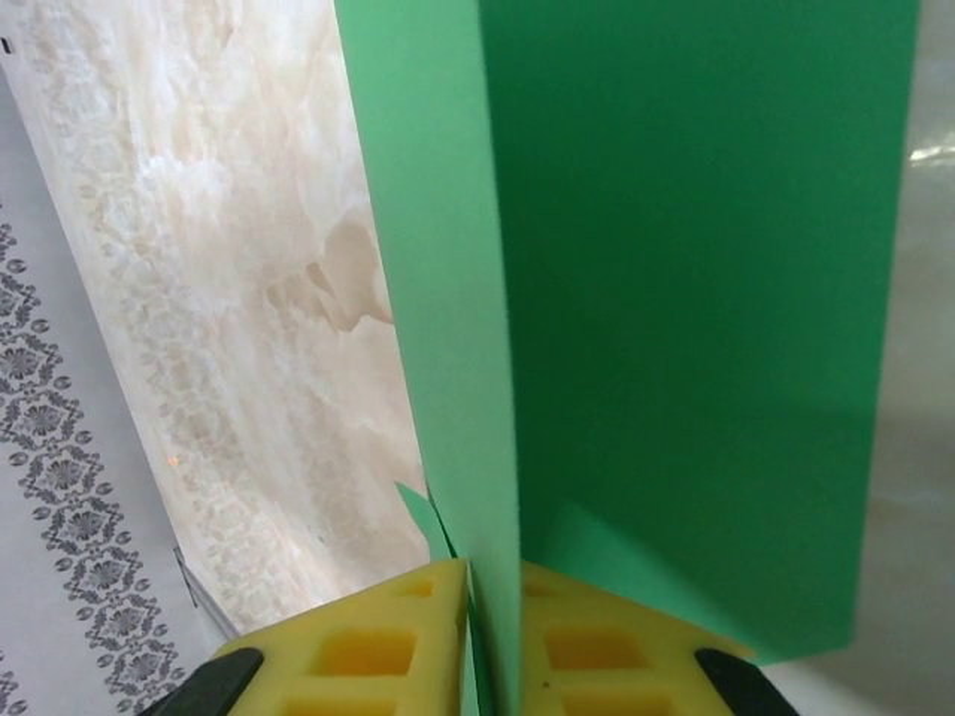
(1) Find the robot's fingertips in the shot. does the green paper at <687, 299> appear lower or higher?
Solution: higher
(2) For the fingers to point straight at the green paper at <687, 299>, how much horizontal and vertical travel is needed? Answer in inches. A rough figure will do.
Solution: right 1 in, then up 2 in
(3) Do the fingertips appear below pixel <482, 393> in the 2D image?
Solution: yes
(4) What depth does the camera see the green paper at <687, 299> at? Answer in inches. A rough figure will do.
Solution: 3 in
